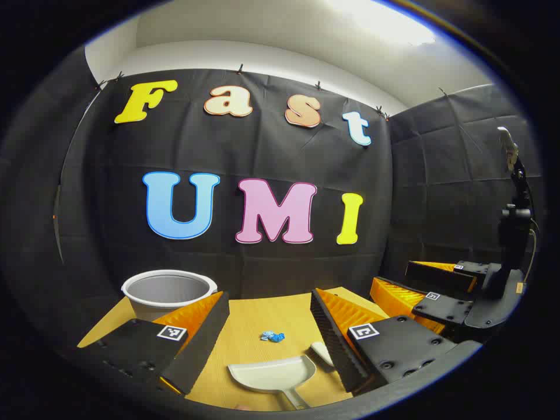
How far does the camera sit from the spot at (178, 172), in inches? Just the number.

25.0

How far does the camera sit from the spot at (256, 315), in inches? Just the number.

22.2

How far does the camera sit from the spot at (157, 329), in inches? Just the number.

2.3

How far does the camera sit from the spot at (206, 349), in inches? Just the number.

2.9

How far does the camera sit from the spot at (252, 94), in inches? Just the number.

28.5

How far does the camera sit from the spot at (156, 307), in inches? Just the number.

8.6

